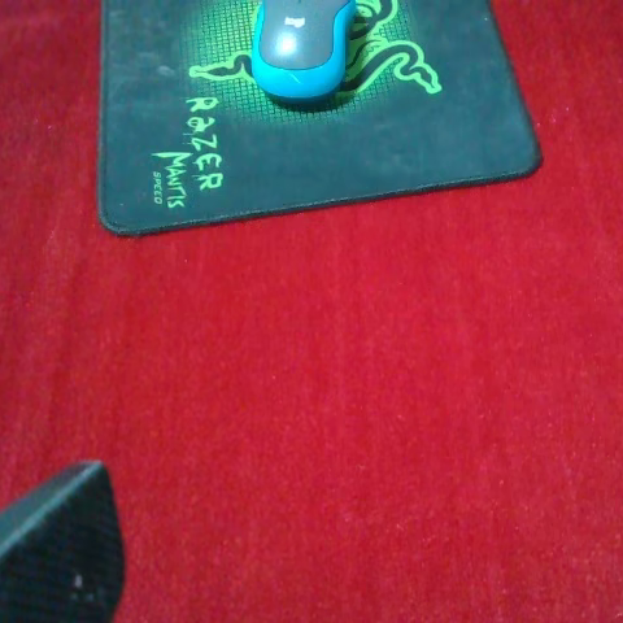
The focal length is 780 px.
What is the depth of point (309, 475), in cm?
35.8
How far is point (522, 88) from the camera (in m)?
0.48
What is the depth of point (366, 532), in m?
0.35
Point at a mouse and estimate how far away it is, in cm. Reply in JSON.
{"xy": [301, 35], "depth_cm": 45.0}
